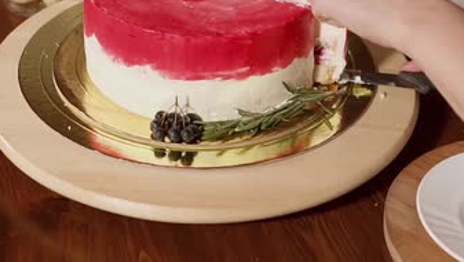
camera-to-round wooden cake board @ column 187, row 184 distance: 0.987 m
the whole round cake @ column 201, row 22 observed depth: 1.050 m
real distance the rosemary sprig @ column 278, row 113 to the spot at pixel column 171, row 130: 0.077 m
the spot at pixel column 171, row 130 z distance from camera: 1.032 m
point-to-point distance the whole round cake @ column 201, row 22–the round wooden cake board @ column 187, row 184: 0.125 m
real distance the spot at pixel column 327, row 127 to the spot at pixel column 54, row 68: 0.219 m
